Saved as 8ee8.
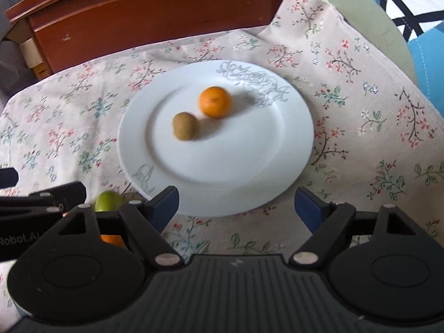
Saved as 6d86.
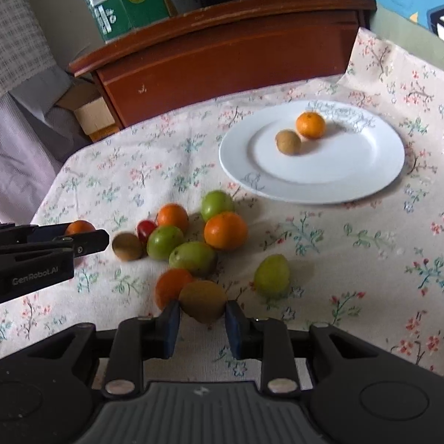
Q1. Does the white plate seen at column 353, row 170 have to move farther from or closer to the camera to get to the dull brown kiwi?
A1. Closer

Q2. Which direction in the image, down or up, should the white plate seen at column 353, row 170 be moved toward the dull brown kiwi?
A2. Down

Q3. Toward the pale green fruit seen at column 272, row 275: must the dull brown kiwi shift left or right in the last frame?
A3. Right

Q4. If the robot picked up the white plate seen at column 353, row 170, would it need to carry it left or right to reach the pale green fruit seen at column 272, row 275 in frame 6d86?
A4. Left

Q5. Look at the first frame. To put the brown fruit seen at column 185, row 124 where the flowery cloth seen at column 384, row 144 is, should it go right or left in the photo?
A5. Right

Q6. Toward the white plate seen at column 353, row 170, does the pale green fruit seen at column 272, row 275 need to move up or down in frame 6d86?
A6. Up

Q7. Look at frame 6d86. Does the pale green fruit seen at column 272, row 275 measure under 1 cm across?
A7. No

